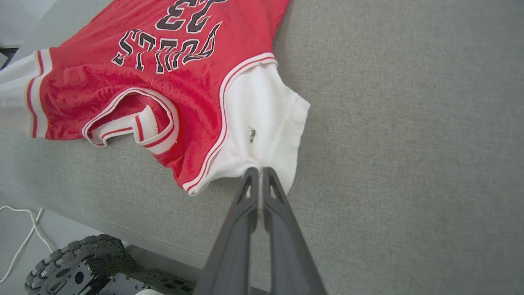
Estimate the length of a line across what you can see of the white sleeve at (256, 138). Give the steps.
Real span ~ 5.4 cm
Edges: (227, 127), (297, 153)
Apparent span = sqrt((297 - 227)**2 + (153 - 127)**2) = 75 px
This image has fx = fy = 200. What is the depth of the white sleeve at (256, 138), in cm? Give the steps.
Depth = focal length * real span / apparent span = 200 * 5.4 / 75 = 14.4 cm
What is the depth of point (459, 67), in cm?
19.5
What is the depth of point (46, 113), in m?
0.242
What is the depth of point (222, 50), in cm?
20.8
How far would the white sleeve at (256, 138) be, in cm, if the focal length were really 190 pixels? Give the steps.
Depth = focal length * real span / apparent span = 190 * 5.4 / 75 = 13.7 cm
